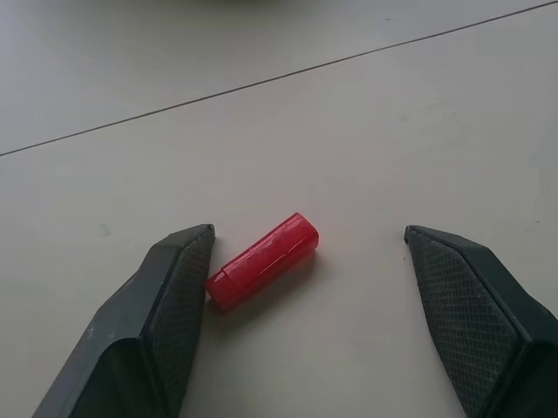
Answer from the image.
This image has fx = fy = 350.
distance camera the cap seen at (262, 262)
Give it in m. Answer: Approximately 0.090m.
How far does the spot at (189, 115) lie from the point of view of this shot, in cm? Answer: The depth is 13.1cm.
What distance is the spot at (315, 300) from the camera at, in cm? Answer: 9.5cm from the camera.
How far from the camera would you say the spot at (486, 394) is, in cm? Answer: About 6.3cm from the camera.
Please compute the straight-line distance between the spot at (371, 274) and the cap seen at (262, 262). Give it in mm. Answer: I get 32mm.
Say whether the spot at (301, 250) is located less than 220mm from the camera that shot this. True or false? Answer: True.
